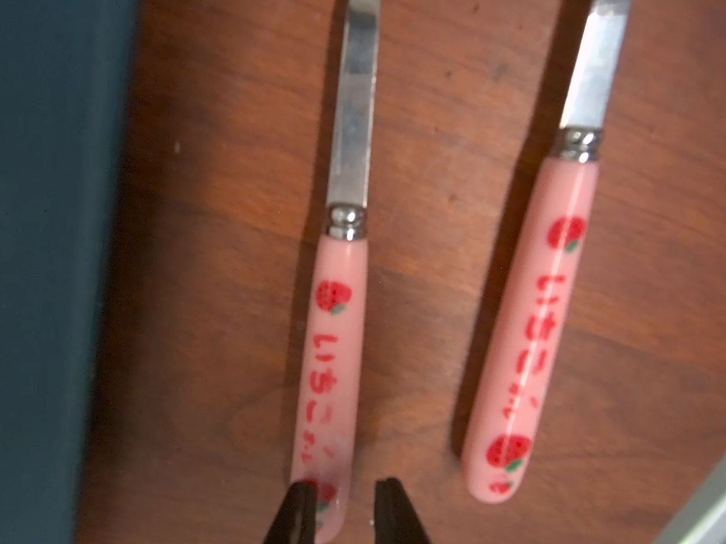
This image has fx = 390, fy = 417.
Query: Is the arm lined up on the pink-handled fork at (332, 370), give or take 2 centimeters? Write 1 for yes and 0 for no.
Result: 0
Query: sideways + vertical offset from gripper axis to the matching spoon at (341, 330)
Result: Left 0.2 centimeters, up 3.9 centimeters
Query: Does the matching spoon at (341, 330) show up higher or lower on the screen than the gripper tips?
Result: Higher
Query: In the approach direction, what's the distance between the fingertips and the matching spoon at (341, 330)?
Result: About 0.7 centimeters
